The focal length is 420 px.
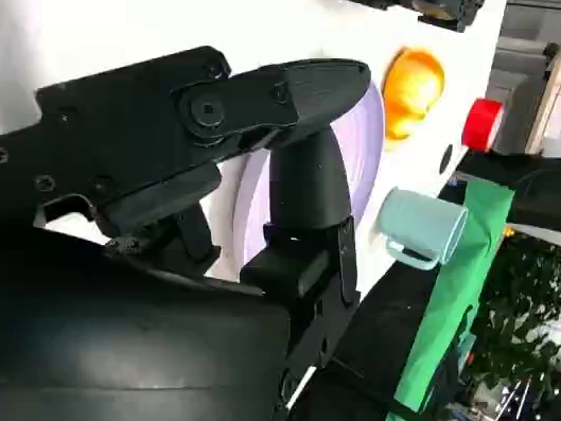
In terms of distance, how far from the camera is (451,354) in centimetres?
124.9

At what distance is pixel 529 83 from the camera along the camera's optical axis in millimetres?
1948

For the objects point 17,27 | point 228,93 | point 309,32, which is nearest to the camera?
point 228,93

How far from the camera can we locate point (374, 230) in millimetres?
552

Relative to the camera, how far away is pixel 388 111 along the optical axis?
409mm

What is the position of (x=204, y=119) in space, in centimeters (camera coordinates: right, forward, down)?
(-1.4, 7.5, -1.6)

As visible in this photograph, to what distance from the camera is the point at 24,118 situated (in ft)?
0.525

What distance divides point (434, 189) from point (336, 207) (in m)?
0.683

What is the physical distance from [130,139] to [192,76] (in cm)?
1.7

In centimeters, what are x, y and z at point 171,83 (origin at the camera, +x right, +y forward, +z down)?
(-1.9, 7.6, -2.3)

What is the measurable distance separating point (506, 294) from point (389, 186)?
175.69 inches

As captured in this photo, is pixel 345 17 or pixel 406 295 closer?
pixel 345 17

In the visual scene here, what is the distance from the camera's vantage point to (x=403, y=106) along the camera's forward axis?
1.328ft

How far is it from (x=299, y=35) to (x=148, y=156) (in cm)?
23.3

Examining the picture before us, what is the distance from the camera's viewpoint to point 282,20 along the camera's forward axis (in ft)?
0.845

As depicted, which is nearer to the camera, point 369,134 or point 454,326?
point 369,134

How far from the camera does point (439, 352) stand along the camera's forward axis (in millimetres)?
948

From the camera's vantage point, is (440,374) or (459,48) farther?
(440,374)

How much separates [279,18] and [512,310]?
4856 mm

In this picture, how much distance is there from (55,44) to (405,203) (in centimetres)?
45.5

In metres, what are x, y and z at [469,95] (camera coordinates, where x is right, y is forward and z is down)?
(0.329, 0.713, -0.200)

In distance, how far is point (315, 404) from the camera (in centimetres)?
79.8

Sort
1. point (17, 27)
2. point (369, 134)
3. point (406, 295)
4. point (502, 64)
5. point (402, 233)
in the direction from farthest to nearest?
point (502, 64), point (406, 295), point (402, 233), point (369, 134), point (17, 27)
